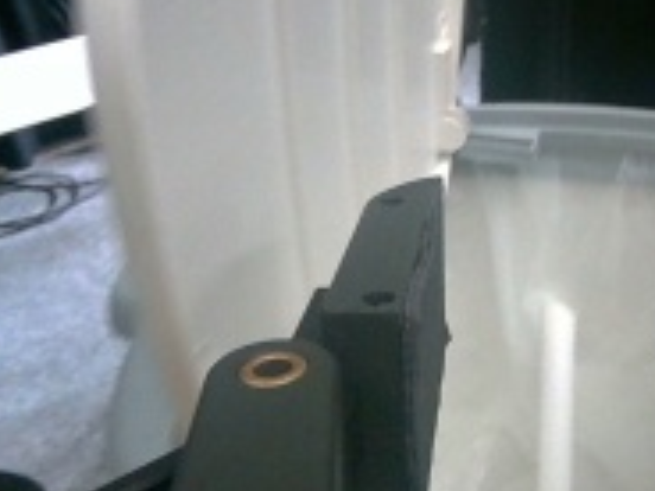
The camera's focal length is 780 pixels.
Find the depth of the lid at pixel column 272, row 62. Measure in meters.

0.127 m, roughly.

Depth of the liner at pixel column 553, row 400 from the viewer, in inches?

Maybe 11.8 in.

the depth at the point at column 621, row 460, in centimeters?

That's 30.3 cm.

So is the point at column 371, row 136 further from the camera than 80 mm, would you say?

yes

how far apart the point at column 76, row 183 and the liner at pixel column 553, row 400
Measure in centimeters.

About 184.2 cm, straight-line.

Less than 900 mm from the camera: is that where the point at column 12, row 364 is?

no

